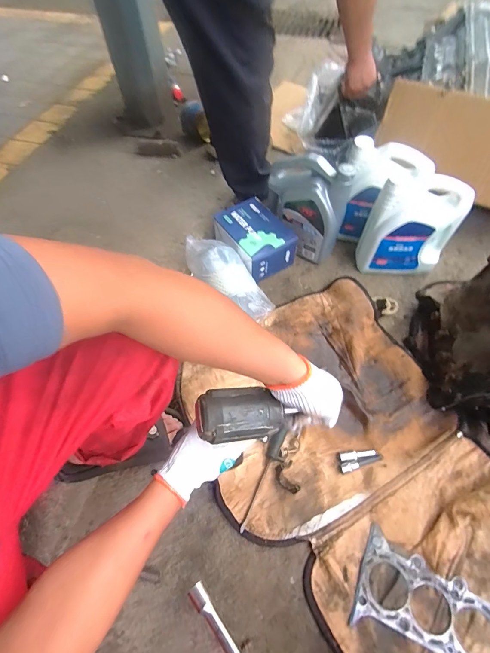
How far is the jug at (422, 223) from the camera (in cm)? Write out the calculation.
Opposite edges: (358, 269), (474, 191)
True size ≈ 38.0 cm
Size in the image = sqrt((474 - 358)^2 + (269 - 191)^2) = 140 px
Focal length ≈ 320 px
Distance from the camera = focal length * true size / size in the image = 320 * 38.0 / 140 = 86.9 cm
